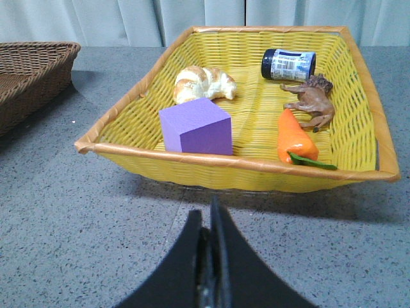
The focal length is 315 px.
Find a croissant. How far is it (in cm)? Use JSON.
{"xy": [202, 84], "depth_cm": 46.0}
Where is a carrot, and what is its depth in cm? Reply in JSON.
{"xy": [295, 136], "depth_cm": 33.0}
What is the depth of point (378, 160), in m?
0.274
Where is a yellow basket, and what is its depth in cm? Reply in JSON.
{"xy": [237, 164], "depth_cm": 26.9}
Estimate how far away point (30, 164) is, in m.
0.414
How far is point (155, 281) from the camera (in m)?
0.071
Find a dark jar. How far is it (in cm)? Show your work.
Pixel: (288, 64)
Endpoints: (261, 63), (314, 67)
Size in the image = sqrt((314 - 261)**2 + (67 - 63)**2) = 53 px
Physical size ~ 8.1 cm
Distance = focal length * physical size / size in the image = 315 * 8.1 / 53 = 48.1 cm
